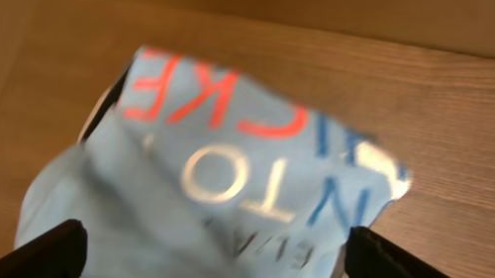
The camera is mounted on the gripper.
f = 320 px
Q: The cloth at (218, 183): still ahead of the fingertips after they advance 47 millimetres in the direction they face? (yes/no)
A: yes
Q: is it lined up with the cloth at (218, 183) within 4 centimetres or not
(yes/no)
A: no
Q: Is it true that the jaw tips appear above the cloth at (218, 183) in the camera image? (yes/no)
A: no
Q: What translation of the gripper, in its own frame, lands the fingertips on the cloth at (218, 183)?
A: 1 millimetre to the right / 55 millimetres down / 101 millimetres forward
